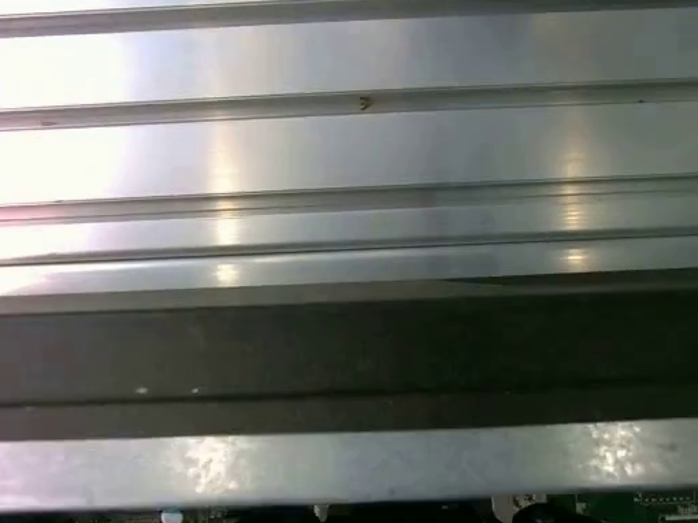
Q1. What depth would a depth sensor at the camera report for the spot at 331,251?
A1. approximately 24.0 centimeters

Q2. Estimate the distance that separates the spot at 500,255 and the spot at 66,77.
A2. approximately 20.1 centimeters

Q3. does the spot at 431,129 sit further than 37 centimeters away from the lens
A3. no

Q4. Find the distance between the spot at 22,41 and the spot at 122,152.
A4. approximately 6.2 centimeters

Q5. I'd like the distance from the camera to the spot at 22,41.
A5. approximately 23.4 centimeters

